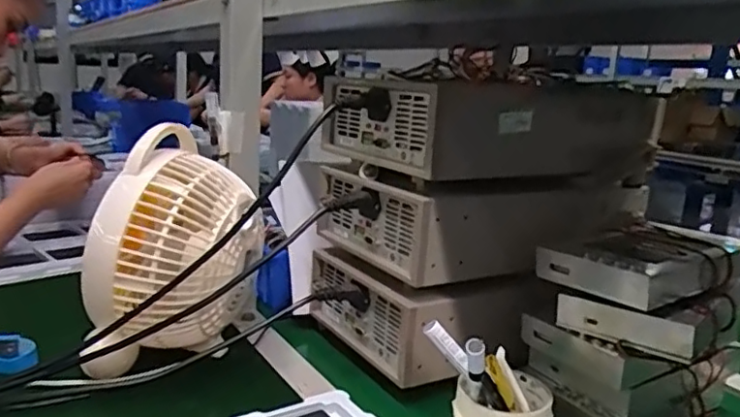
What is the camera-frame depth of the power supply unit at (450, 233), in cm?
72.6
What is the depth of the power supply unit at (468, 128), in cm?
70.6
